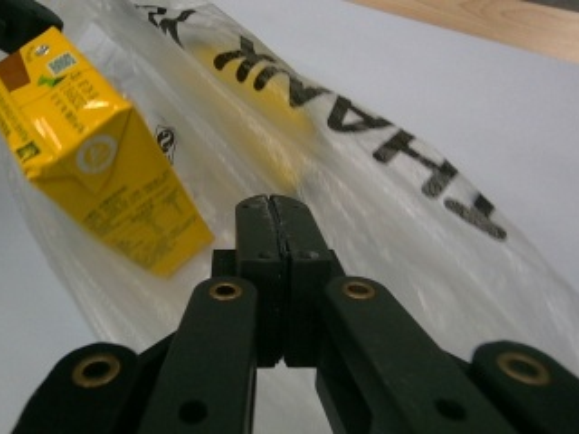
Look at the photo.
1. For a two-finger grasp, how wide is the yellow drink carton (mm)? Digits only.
39
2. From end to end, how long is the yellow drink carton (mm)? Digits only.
115
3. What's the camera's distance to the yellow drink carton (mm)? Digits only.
127
